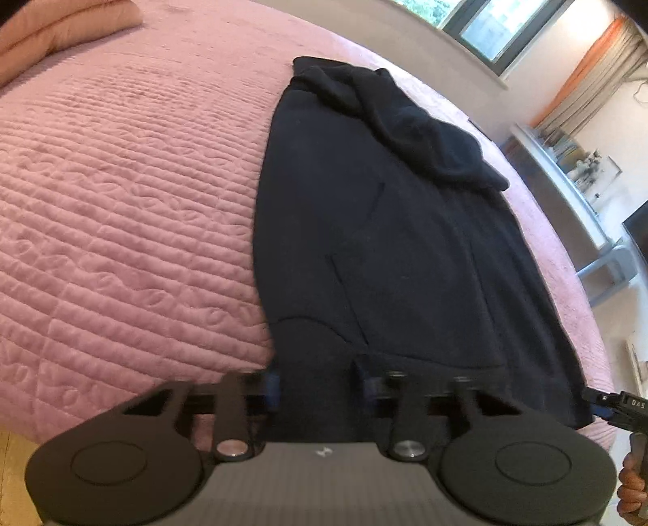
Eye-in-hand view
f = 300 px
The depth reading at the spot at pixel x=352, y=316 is 0.18 m.
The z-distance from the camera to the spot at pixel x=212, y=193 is 0.18 m.
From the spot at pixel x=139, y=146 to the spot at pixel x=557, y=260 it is 0.87 m.
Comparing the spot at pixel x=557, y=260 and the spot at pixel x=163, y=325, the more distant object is the spot at pixel x=557, y=260.
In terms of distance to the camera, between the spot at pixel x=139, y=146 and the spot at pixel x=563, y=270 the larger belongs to the spot at pixel x=563, y=270.
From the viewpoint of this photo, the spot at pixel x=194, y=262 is 0.15 m away.
